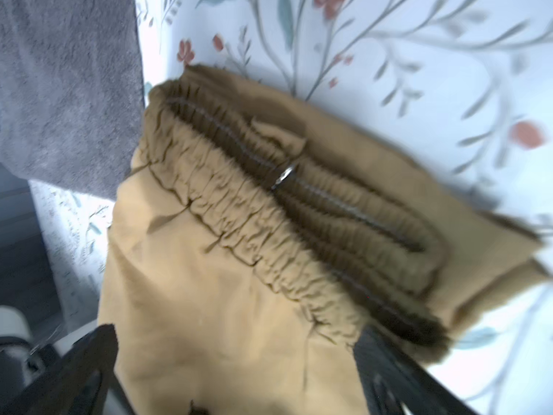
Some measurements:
Please determine how far apart the spot at pixel (51, 40) and the spot at pixel (291, 306) are. Use metres. A rough figure will do. Number only. -> 0.28
Tell me the distance between the spot at pixel (421, 304) and the spot at pixel (119, 87). Use metres. A rough figure will do. Number only. -> 0.23
Which is closer: the spot at pixel (119, 87), the spot at pixel (7, 144)? -> spot at pixel (119, 87)
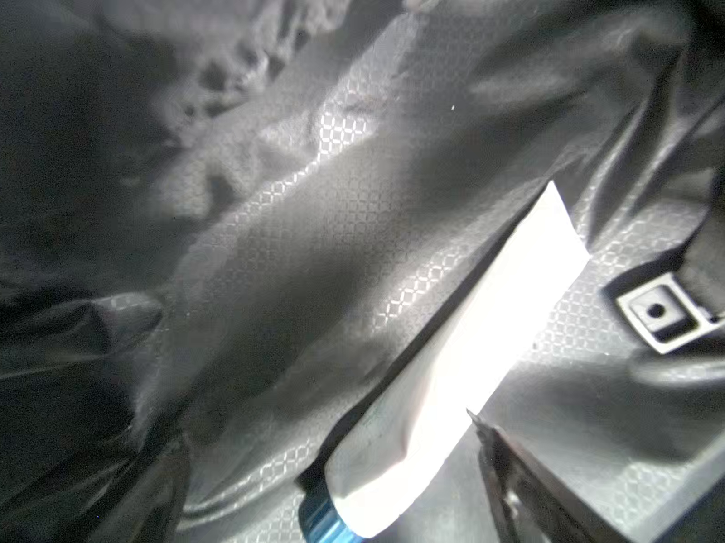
Please determine how far apart the spot at pixel (618, 192) and the spot at pixel (31, 467) are. Use metres. A rough figure will do. Number only. -> 0.24
Tell me the distance between the spot at pixel (394, 88) and the spot at pixel (547, 240). Use metres. A rough figure will do. Number only. -> 0.09
